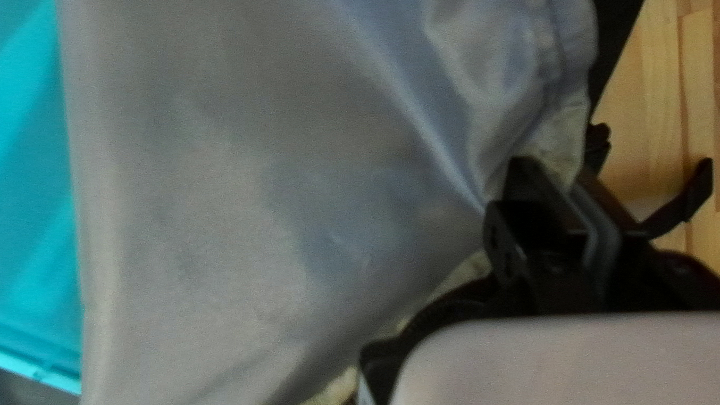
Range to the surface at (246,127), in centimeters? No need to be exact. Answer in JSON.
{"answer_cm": 14}
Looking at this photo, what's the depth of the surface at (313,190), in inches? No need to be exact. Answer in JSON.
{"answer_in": 6}
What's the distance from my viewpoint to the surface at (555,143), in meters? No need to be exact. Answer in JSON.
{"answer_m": 0.14}
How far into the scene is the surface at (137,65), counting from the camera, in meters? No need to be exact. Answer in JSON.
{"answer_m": 0.13}
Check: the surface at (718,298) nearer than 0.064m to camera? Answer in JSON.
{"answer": false}
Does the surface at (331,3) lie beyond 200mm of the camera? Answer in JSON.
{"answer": false}
